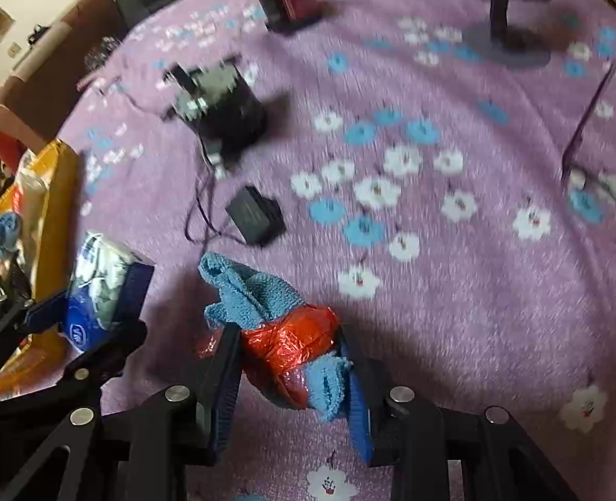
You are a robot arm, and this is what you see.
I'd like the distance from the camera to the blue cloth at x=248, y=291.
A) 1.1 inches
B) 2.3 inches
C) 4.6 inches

C

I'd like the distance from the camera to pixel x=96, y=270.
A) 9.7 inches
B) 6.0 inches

B

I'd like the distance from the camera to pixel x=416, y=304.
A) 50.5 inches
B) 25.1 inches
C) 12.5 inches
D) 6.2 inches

D

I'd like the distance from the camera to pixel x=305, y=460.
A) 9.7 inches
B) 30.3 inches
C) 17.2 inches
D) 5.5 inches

D

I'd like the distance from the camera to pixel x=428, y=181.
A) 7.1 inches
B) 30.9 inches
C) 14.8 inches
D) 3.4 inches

A

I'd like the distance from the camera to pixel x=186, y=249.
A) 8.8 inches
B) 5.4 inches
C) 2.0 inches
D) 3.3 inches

A

